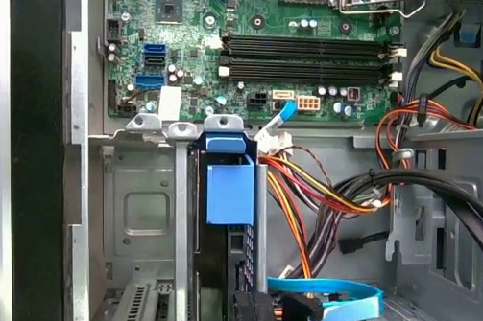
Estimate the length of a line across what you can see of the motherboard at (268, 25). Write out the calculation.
Real size ≈ 24.1 cm
Edges: (106, 25), (400, 25)
Size in the image = 400 - 106 = 294 px
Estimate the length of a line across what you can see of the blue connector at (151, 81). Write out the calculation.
Real size ≈ 2.4 cm
Edges: (134, 81), (165, 81)
Size in the image = 165 - 134 = 31 px
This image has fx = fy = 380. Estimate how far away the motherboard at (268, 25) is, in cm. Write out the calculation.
Depth = focal length · real size / size in the image = 380 · 24.1 / 294 = 31.1 cm
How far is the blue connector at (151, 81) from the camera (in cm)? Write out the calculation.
Depth = focal length · real size / size in the image = 380 · 2.4 / 31 = 29.4 cm
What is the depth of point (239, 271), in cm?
17.2
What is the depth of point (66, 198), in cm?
14.5
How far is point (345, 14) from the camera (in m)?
0.31
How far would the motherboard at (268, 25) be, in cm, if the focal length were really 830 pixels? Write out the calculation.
Depth = focal length · real size / size in the image = 830 · 24.1 / 294 = 68.0 cm
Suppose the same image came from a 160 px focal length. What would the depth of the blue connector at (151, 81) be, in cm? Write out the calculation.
Depth = focal length · real size / size in the image = 160 · 2.4 / 31 = 12.4 cm
